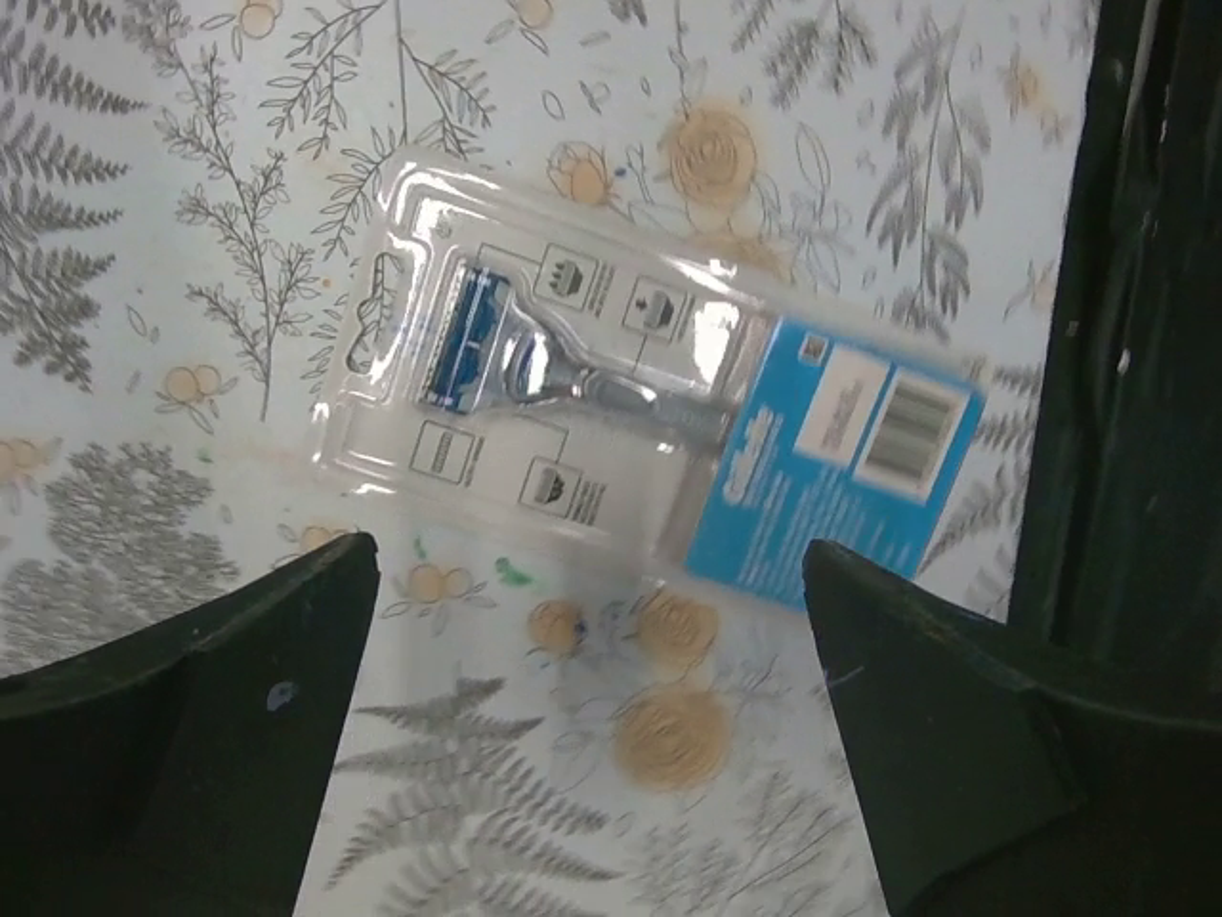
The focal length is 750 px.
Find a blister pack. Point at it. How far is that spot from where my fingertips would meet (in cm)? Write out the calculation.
Where the fingertips would meet: at (589, 556), depth ≈ 14.9 cm
Blister pack: at (569, 381), depth ≈ 23.0 cm
Ahead = object depth − fingertip depth = 23.0 − 14.9 = 8.1 cm
Right of the fingertips ≈ -0.7 cm
Down from the fingertips ≈ -4.4 cm
Distance = √(ahead² + right² + down²) = √(8.1² + (-0.7)² + (-4.4)²) = 9.2 cm
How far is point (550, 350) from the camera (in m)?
0.23
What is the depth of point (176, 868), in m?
0.08
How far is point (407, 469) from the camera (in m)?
0.23
